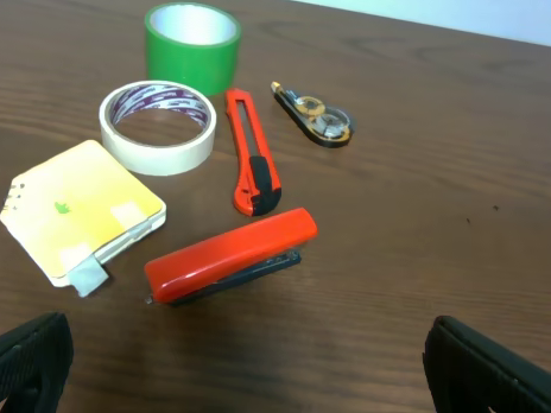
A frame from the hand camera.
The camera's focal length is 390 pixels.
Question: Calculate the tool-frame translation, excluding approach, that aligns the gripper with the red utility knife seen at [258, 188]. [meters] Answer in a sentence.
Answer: In gripper coordinates, pointing the fingers straight at the red utility knife seen at [258, 188] calls for a shift of 0.009 m to the right and 0.047 m down.

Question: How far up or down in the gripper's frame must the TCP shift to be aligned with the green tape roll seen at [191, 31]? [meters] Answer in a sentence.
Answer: For the arm to point straight at the green tape roll seen at [191, 31], its up/down shift in the tool frame is 0.054 m up.

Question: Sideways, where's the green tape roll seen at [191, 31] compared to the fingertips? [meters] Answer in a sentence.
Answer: I need to move sideways to line up with the green tape roll seen at [191, 31], and the move is 0.052 m to the left.

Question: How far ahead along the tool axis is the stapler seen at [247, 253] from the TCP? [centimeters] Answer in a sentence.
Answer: The forward distance from the fingertips along the gripper's pointing direction to the stapler seen at [247, 253] is 12.7 cm.

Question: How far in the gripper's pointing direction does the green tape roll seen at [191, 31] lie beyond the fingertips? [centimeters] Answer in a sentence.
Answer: The fingertips would come level with the green tape roll seen at [191, 31] after a forward move of 32.9 cm.

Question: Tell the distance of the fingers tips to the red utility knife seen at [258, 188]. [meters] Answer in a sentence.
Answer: The gap between the jaw tips and the red utility knife seen at [258, 188] is about 0.194 m.

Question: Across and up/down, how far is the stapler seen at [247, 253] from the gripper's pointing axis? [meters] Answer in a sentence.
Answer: The in-plane displacement from the gripper axis to the stapler seen at [247, 253] amounts to 0.002 m to the right and 0.062 m down.

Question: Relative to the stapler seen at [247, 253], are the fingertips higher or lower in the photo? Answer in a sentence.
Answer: In the photo, the fingertips appear lower than the stapler seen at [247, 253].

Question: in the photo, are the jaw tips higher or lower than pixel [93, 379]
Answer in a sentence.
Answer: The jaw tips are higher in the photo.

